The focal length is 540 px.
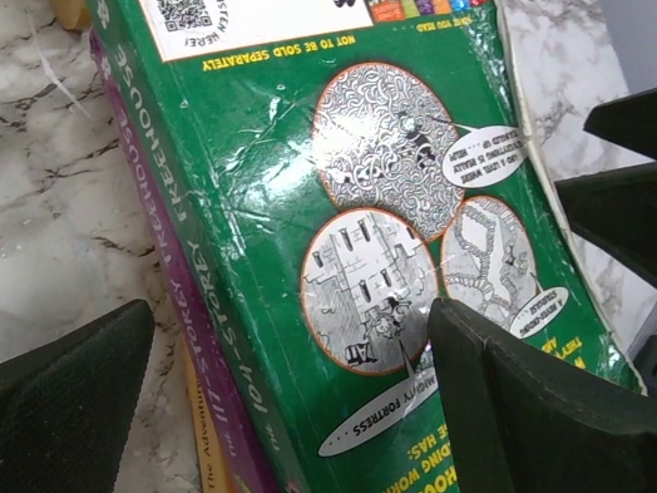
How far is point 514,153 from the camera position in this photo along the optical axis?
0.624 ft

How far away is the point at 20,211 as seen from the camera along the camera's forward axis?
0.18 m

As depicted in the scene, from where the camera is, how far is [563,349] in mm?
188

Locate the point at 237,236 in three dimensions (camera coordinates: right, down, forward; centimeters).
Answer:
(-2.2, -0.2, 13.1)

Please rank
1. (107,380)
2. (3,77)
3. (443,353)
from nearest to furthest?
1. (107,380)
2. (443,353)
3. (3,77)

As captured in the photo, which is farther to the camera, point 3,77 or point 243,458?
point 3,77

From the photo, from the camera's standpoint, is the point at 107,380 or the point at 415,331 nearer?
the point at 107,380

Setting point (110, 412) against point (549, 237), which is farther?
point (549, 237)

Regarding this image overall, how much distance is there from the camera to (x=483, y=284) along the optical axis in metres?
0.17

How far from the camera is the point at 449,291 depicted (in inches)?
6.44

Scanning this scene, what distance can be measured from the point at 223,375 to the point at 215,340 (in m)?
0.01

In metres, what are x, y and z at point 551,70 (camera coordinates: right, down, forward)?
(0.190, -0.150, 0.465)

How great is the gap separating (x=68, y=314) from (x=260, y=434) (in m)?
0.08

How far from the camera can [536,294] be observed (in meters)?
0.18

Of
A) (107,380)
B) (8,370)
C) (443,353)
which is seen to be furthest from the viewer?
(443,353)

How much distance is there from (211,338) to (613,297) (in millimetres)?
413

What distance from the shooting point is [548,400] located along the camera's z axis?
7.9 cm

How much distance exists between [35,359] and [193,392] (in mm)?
108

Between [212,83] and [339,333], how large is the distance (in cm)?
7.1

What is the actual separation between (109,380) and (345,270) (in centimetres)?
6.4

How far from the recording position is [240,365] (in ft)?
0.45

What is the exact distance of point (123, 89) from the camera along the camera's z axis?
139 mm

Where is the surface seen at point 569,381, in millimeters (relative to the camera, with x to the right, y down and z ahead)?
(39, 22, 88)
